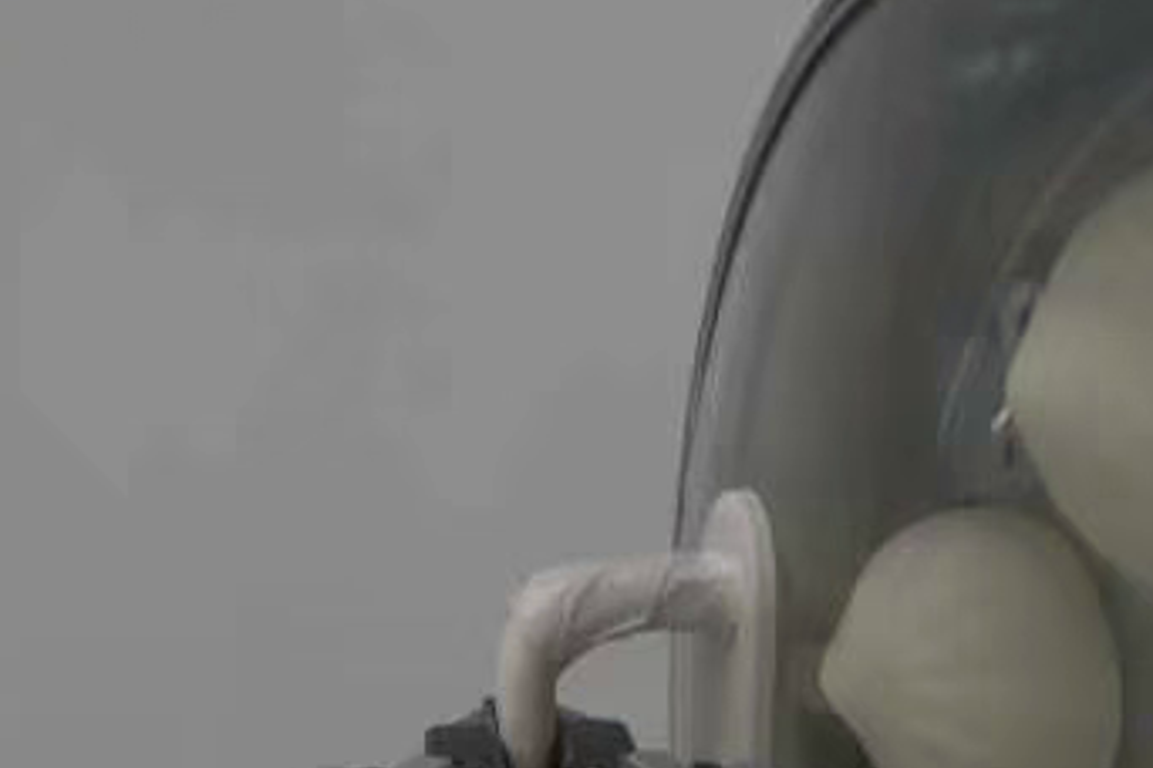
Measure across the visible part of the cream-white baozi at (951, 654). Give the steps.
Real size ≈ 6.3 cm
Opposite edges: (849, 610), (1117, 727)
Apparent size = √((1117 − 849)² + (727 − 610)²) = 292 px
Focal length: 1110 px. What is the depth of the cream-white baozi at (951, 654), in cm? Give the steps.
Distance = focal length × real size / apparent size = 1110 × 6.3 / 292 = 23.9 cm
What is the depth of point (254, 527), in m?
0.489
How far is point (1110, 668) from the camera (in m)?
0.228
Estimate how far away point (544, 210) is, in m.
0.482
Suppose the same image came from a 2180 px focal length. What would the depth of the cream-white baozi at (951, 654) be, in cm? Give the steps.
Distance = focal length × real size / apparent size = 2180 × 6.3 / 292 = 47.0 cm
